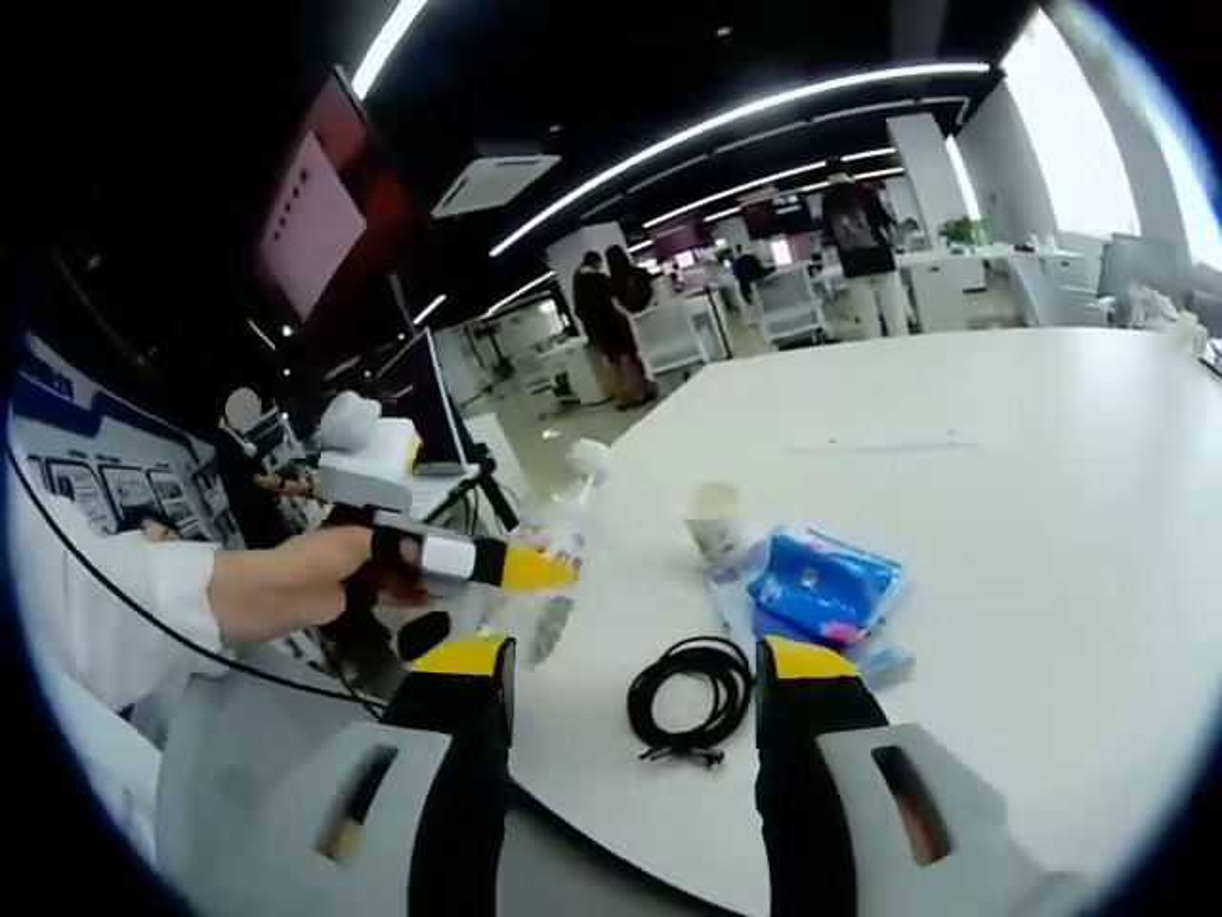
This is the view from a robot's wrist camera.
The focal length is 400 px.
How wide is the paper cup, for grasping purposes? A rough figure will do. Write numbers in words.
Six centimetres.

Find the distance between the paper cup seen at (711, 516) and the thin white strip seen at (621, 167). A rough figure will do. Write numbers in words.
Four hundred sixty-seven centimetres.

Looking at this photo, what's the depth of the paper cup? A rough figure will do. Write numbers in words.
Forty-three centimetres.

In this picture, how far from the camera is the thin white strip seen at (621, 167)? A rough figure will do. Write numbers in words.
Three hundred sixty-two centimetres.

